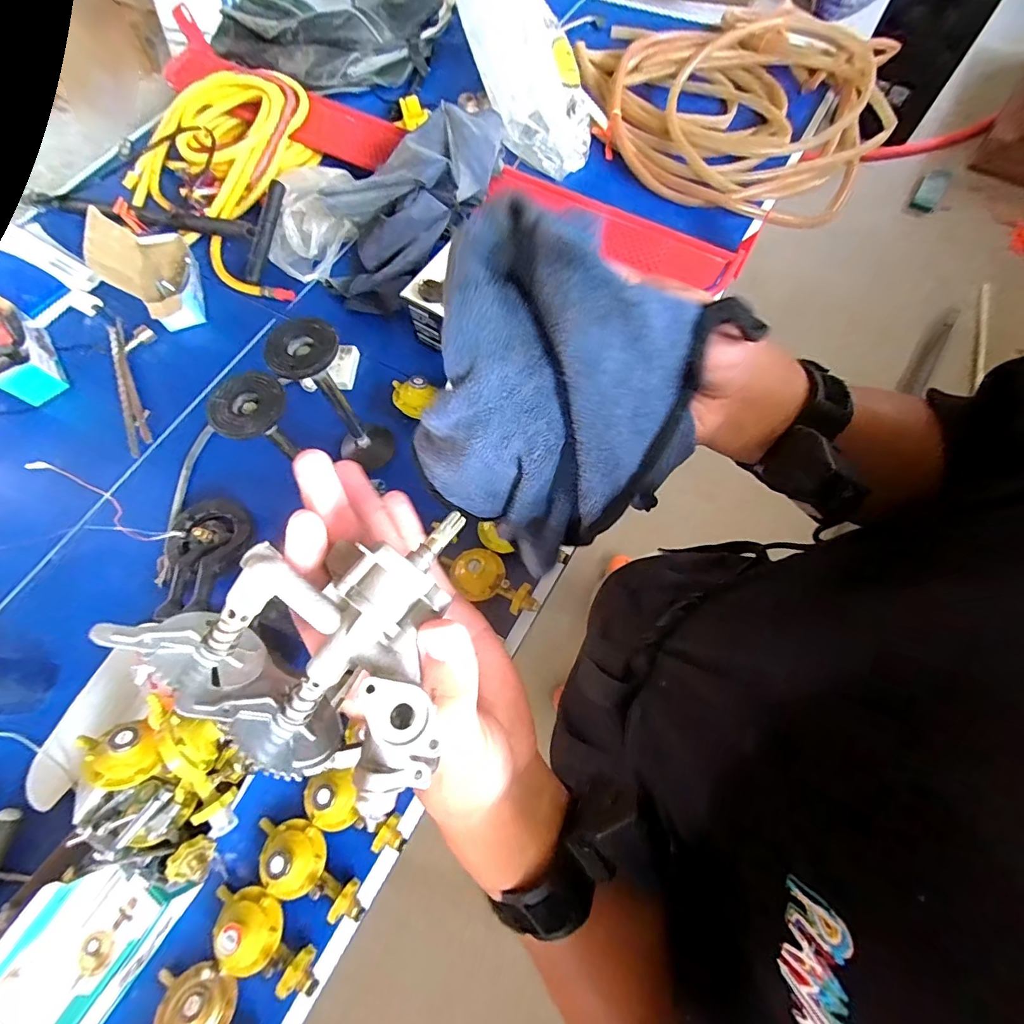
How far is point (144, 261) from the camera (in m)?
0.894
